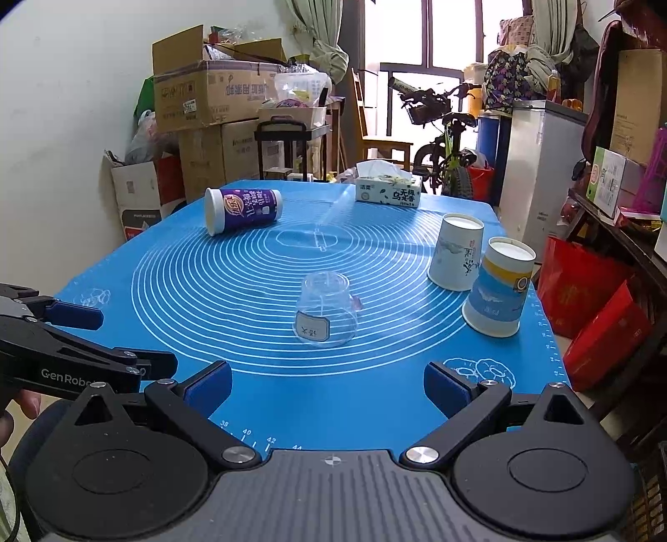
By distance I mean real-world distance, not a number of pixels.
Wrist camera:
The straight-line distance between point (406,119) and point (134,369) is 3382 mm.
The Euclidean distance from point (81,220) to point (325,236) measures 1264 mm.
Straight-line distance, point (530,384) to point (199,127): 1080 mm.
